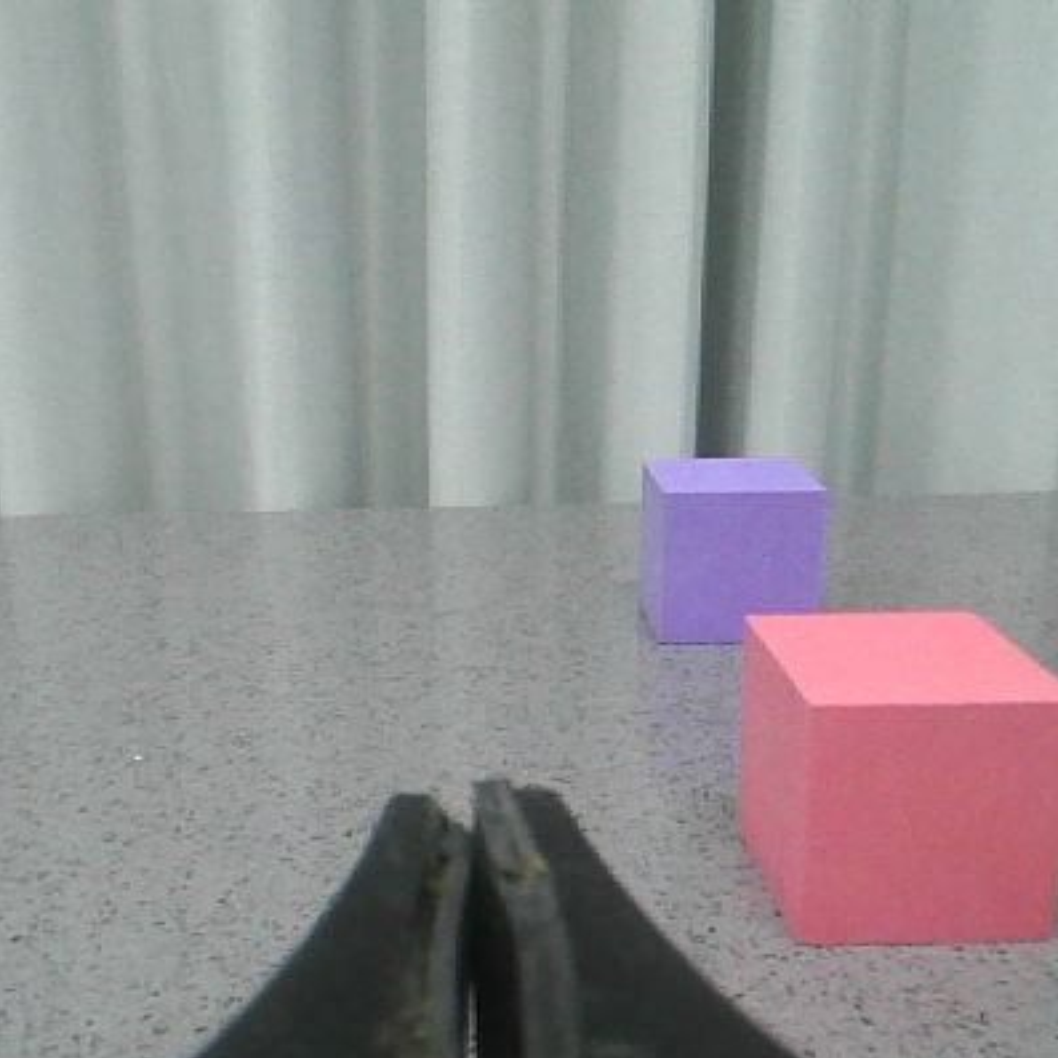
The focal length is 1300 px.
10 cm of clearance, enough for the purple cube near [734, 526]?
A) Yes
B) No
A) Yes
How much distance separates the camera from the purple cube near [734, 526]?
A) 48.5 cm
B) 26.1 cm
A) 48.5 cm
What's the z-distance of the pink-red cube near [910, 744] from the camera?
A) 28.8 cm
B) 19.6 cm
A) 28.8 cm
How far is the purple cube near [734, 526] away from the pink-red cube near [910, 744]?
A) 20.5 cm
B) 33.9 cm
A) 20.5 cm
